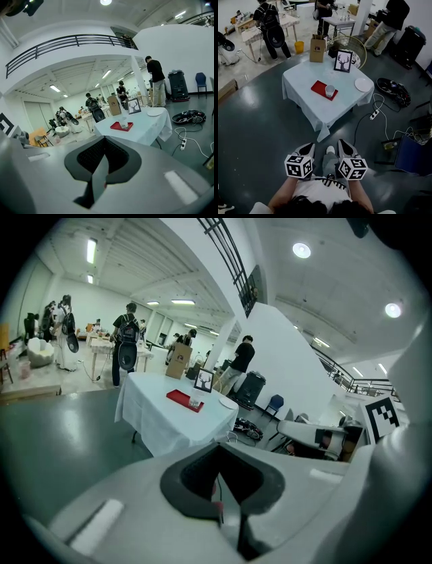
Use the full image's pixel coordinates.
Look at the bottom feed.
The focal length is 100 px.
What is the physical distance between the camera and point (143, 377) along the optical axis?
1.834 ft

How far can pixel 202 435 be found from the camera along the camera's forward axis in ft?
1.218

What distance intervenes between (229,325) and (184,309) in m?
2.679

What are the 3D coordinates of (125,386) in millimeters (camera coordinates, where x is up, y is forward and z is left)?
(33, 505, 557)

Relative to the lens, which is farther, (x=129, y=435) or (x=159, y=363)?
(x=159, y=363)

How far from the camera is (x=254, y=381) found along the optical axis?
2.682 meters

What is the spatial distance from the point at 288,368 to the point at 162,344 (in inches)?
242.02

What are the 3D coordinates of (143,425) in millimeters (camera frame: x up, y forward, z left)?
(-178, 454, 383)

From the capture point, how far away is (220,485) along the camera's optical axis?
0.771 metres

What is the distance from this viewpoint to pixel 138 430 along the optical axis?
50.0cm

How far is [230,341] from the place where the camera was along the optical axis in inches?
183.74

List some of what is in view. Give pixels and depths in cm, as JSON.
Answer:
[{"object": "cup", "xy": [195, 398], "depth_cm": 48.1}, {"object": "tray", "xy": [181, 397], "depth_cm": 55.9}]

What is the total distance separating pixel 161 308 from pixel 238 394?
5.431 metres

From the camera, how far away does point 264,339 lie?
9.937 ft

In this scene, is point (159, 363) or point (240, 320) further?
point (159, 363)

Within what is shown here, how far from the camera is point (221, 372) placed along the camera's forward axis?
2.872 meters

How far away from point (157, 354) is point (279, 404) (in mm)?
5139

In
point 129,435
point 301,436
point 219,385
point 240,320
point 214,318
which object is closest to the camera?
point 301,436
